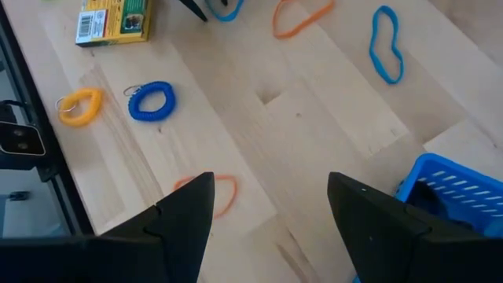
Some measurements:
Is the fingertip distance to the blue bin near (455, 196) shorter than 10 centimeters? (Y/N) N
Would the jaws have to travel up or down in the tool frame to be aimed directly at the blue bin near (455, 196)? down
